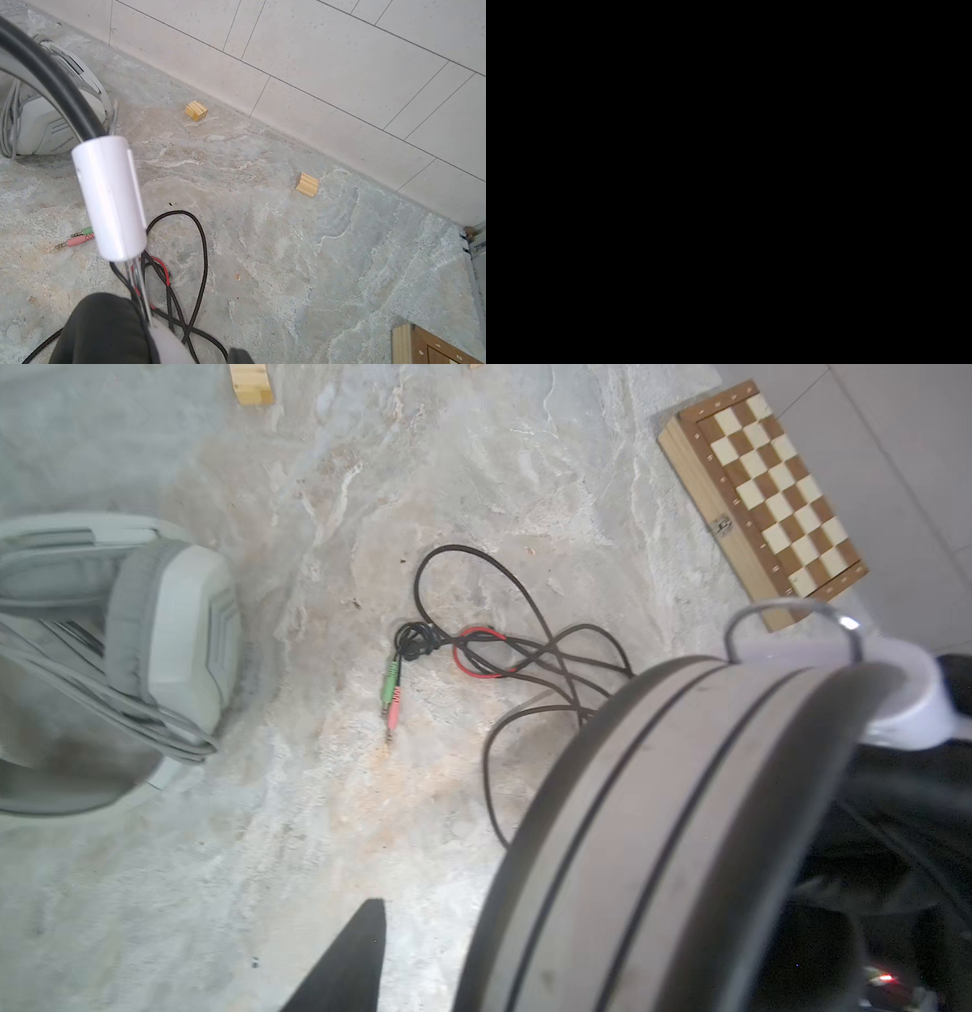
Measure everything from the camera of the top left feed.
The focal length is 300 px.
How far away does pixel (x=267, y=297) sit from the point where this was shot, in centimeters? Looks like 38.4 centimeters.
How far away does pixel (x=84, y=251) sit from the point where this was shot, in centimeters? Looks like 31.1 centimeters.
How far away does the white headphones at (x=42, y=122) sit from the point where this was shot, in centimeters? Looks like 30.2 centimeters.
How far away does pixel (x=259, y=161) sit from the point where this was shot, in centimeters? Looks like 53.3 centimeters.
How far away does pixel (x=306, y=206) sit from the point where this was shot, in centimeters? Looks like 51.3 centimeters.
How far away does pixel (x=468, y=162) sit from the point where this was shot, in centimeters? Looks like 60.6 centimeters.
